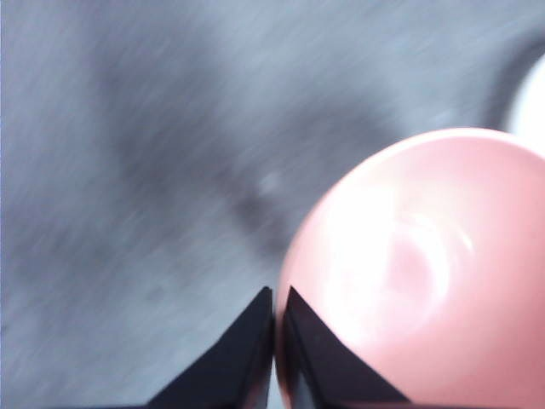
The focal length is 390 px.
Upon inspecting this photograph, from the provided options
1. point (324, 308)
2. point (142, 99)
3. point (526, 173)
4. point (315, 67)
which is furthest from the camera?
point (315, 67)

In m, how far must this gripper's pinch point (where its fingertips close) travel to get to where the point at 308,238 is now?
0.03

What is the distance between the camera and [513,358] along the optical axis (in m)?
0.15

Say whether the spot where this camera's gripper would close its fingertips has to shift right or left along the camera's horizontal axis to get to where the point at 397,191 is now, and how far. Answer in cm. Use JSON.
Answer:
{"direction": "right", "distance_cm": 4.6}

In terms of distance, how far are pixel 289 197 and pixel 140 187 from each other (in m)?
0.09

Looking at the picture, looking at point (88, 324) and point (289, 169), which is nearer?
point (88, 324)

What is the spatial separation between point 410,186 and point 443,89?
0.485 ft

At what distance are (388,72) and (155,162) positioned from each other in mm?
161

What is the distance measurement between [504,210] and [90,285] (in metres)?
0.20

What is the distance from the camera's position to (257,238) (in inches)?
8.80

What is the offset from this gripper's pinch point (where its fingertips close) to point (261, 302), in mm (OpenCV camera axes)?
(-6, -2, -14)

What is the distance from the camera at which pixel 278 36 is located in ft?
0.80

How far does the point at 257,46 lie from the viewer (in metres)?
0.24

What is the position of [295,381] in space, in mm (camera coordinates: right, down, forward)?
(4, 42, 92)

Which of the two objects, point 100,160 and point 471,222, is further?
point 100,160

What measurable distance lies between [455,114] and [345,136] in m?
0.08

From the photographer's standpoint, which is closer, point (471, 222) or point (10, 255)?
point (471, 222)

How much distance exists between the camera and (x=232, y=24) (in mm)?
237

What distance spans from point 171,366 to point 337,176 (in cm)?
14.3

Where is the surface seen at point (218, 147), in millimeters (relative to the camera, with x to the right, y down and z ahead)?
(-35, -33, 226)

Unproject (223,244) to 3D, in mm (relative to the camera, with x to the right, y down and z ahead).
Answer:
(-31, 23, 219)

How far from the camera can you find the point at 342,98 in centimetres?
24.8

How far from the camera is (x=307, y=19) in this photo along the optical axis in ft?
0.82

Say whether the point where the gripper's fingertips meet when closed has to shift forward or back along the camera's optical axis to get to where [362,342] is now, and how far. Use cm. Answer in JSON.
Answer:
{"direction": "forward", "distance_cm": 3.6}

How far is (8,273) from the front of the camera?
194 millimetres

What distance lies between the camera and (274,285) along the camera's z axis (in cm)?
22.2

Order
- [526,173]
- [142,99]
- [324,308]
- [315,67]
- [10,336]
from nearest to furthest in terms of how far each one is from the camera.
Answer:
[526,173]
[324,308]
[10,336]
[142,99]
[315,67]
